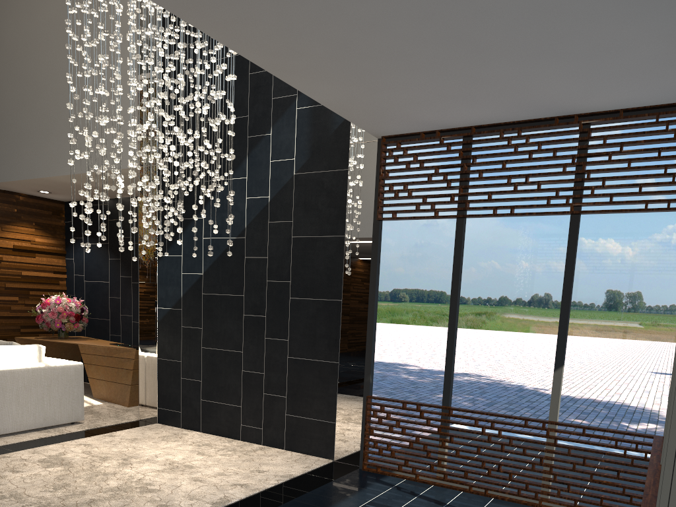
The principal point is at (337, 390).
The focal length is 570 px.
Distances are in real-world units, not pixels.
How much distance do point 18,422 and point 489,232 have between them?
4743 millimetres

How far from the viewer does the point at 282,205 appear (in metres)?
5.28

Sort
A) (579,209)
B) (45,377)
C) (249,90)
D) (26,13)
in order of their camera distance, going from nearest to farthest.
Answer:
(579,209)
(249,90)
(45,377)
(26,13)

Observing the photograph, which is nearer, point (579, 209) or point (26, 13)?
point (579, 209)

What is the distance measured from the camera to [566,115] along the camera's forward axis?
3.90 m

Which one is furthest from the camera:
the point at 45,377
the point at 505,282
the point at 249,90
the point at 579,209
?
the point at 45,377

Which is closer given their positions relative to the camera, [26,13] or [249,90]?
[249,90]

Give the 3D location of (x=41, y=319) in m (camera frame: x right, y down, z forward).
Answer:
(-4.21, -1.00, 8.09)

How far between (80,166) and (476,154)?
188 inches

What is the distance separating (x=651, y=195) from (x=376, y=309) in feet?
7.07

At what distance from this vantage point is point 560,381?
4.15 meters

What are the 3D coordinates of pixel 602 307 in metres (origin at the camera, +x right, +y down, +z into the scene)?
(1.86, -0.58, 4.01)

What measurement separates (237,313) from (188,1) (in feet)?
10.6

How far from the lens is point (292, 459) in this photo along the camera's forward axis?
524 cm

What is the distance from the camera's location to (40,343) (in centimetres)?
843

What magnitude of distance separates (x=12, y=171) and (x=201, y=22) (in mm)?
5777

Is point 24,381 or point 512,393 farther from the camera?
point 24,381

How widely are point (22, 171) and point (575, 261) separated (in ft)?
22.2

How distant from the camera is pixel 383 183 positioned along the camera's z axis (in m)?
4.72

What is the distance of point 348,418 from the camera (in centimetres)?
516

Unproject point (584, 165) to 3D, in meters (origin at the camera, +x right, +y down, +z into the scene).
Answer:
(1.68, -1.53, 3.87)

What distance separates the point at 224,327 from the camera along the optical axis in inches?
228

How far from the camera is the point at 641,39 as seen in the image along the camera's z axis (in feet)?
9.15
